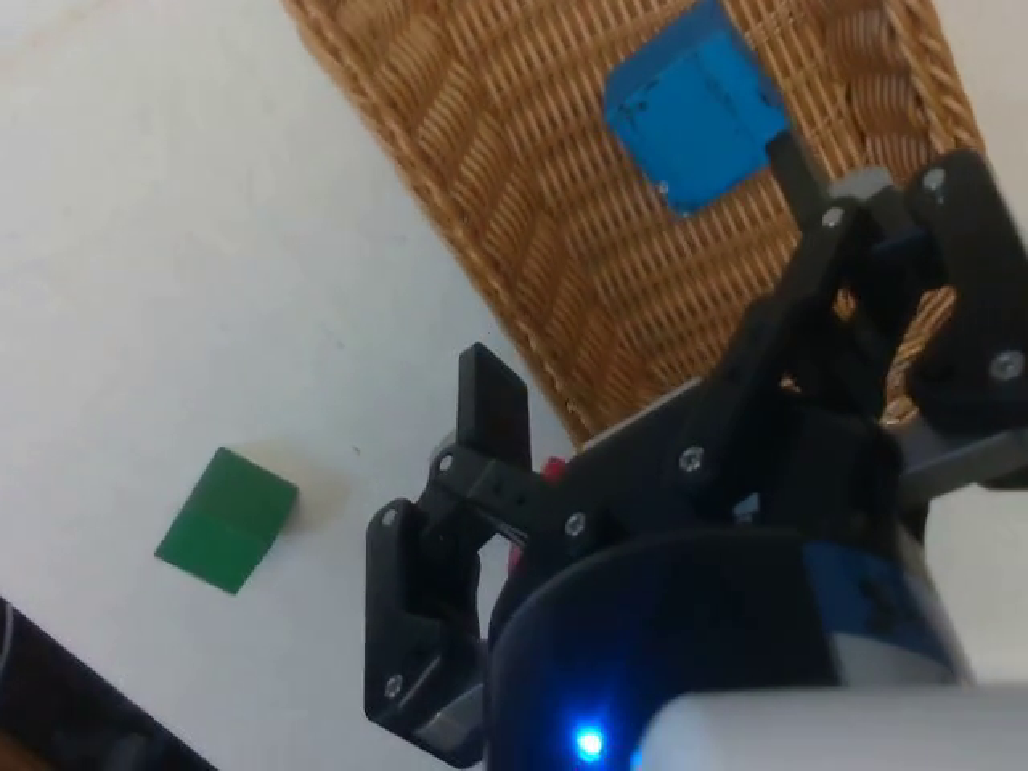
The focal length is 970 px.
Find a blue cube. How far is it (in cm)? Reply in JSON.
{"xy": [694, 111], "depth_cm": 34.0}
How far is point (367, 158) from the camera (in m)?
0.44
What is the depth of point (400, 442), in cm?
53.4
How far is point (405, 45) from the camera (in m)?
0.37
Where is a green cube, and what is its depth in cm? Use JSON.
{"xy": [233, 514], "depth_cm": 52.3}
